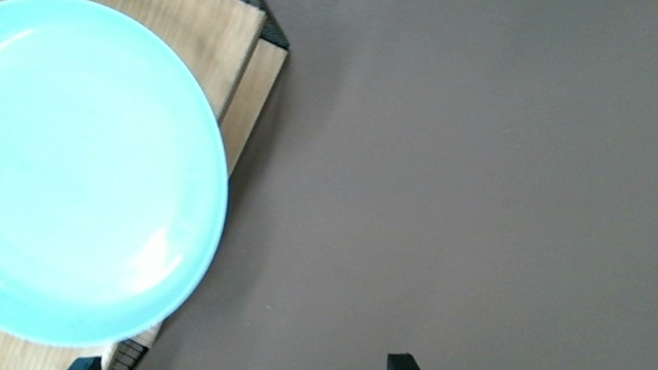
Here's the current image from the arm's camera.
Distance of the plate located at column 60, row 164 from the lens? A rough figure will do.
0.27 metres

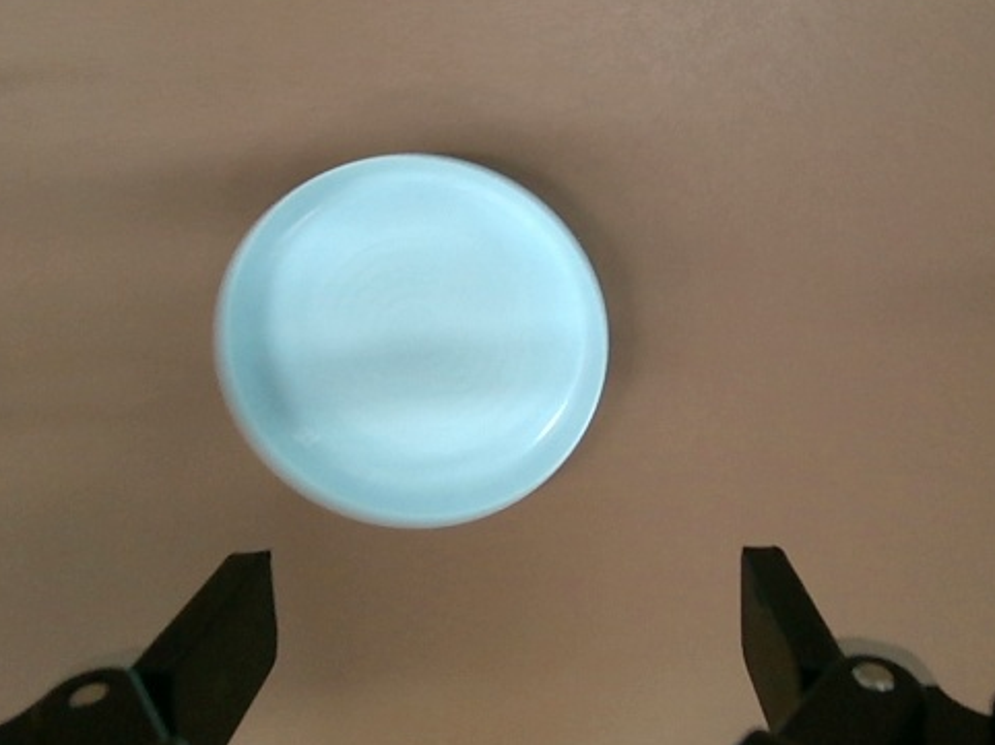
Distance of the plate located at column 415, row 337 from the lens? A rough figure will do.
0.39 metres

